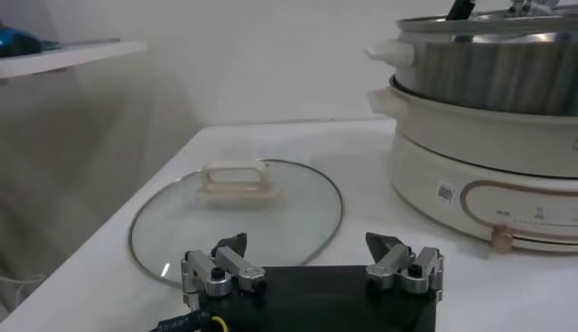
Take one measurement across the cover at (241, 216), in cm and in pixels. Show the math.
Actual size ≈ 28.5 cm
Opposite edges: (128, 237), (342, 198)
Size in the image = √((342 − 128)² + (237 − 198)²) = 218 px
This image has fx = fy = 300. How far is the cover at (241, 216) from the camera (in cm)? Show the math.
Distance = focal length × actual size ÷ size in the image = 300 × 28.5 ÷ 218 = 39.2 cm
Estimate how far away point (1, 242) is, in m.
0.976
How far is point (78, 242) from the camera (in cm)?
95.6
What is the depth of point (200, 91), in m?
0.715
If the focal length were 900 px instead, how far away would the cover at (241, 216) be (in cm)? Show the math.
Distance = focal length × actual size ÷ size in the image = 900 × 28.5 ÷ 218 = 117.7 cm
